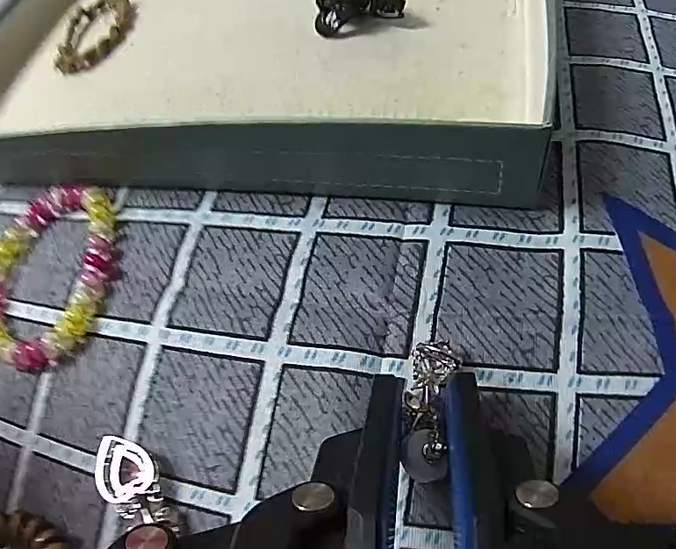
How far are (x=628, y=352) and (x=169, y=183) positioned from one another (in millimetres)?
155

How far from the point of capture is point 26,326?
171 mm

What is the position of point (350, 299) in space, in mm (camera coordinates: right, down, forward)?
(4, 7, 152)

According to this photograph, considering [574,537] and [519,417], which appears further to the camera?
[519,417]

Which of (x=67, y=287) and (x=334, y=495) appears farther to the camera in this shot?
(x=67, y=287)

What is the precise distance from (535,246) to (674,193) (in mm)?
54

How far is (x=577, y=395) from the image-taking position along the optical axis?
0.415ft

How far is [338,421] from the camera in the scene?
13.5 cm

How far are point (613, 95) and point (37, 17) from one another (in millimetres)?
321

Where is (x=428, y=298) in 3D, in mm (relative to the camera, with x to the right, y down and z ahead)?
(25, 7, 147)

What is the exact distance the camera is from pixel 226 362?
5.89 inches

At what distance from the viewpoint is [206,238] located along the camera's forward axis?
0.565 feet

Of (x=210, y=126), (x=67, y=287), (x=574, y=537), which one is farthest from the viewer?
(x=67, y=287)

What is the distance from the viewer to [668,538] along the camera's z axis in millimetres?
59

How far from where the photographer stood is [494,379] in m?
0.133

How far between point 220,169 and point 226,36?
9.4 cm

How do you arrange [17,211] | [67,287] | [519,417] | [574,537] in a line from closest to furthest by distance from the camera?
1. [574,537]
2. [519,417]
3. [67,287]
4. [17,211]

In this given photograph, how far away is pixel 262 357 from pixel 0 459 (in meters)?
0.102

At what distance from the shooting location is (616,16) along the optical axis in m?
0.195

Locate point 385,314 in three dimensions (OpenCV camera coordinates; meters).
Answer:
(0.013, 0.011, 0.148)

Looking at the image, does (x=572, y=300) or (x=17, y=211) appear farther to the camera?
(x=17, y=211)

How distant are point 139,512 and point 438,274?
0.108 m

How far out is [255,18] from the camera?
22.7cm
